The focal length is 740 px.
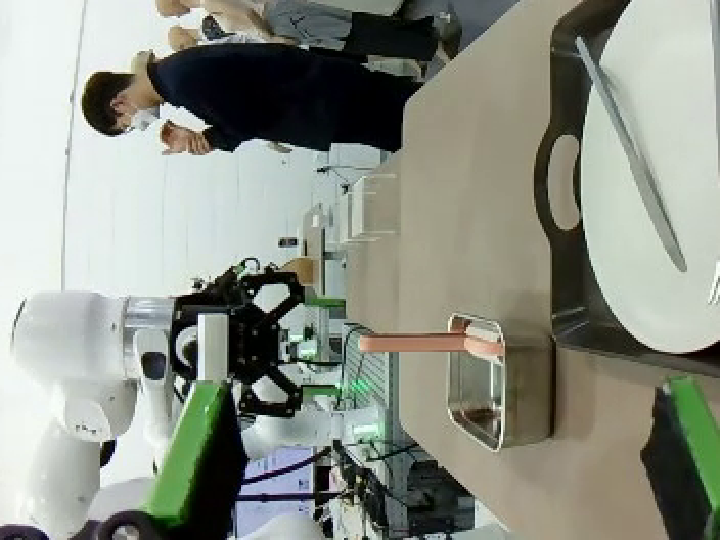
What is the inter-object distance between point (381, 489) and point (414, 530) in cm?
17.3

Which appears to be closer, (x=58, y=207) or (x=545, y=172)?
(x=545, y=172)

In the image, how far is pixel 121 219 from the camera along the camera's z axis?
4.456 meters

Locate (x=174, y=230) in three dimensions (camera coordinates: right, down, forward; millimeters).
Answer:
(-1156, -233, 4529)

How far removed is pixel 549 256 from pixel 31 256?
4.286m

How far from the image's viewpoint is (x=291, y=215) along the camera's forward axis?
4.686m

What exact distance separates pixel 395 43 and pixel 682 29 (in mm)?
3471

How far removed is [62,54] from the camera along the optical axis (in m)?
4.300

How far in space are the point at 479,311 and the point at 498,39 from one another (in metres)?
0.338

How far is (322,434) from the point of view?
92.64 inches

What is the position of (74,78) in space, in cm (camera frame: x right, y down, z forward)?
(-181.7, -115.0, 433.0)

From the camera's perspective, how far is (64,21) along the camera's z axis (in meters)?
4.279

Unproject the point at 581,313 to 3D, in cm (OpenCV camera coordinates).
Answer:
(19.0, 4.0, 62.0)

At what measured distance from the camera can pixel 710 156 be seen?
1.394ft

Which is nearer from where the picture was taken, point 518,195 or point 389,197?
point 518,195

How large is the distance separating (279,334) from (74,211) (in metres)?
4.039

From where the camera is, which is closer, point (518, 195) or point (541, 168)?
point (541, 168)

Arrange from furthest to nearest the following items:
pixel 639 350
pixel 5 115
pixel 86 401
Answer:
pixel 5 115, pixel 86 401, pixel 639 350

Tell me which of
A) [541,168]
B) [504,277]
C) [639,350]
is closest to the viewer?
[639,350]

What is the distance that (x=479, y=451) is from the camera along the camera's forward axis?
35.38 inches

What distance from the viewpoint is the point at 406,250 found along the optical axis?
4.308ft

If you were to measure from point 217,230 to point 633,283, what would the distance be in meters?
4.223

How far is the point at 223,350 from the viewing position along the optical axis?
670mm
